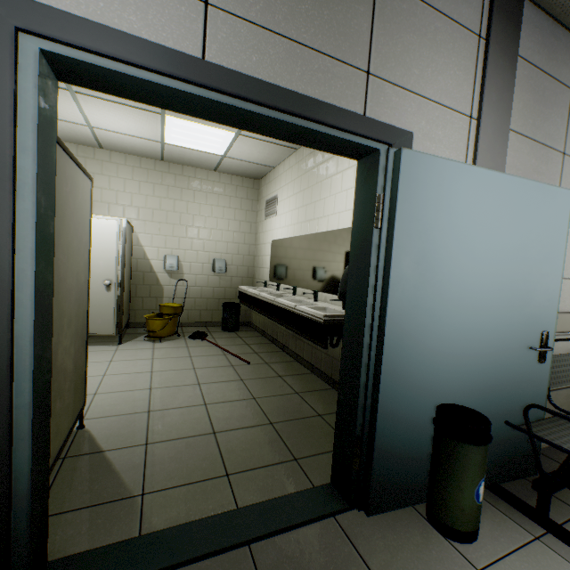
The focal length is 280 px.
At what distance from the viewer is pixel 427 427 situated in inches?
66.5

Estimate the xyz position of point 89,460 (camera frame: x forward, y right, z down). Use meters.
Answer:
(1.93, -1.32, 1.18)

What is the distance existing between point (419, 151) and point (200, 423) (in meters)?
2.57

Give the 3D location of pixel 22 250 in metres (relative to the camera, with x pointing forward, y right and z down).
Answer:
(0.98, -0.90, -0.12)

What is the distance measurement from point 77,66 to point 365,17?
4.42 ft

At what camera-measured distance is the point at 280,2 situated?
1261mm

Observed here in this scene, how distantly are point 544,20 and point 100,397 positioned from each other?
4762 mm

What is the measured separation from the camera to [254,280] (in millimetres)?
6445

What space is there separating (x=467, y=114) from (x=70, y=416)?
3.23 metres

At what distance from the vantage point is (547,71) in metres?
2.08

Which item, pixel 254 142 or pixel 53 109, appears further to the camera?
pixel 254 142

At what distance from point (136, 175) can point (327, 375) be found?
5.02 m

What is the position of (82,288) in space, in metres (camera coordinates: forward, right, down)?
(2.05, -1.46, 0.02)

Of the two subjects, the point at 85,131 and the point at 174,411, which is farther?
the point at 85,131

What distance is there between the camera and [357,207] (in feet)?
5.59

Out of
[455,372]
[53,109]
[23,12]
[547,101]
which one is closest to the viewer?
[23,12]

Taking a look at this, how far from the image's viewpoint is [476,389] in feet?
5.89

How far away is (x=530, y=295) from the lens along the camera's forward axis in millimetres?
1885

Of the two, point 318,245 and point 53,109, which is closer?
point 53,109

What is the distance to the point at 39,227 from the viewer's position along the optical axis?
1.02 meters

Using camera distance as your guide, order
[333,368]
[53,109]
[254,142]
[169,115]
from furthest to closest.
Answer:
[254,142], [169,115], [333,368], [53,109]

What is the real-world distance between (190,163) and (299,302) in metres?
3.76

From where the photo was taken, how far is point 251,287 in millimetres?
5508
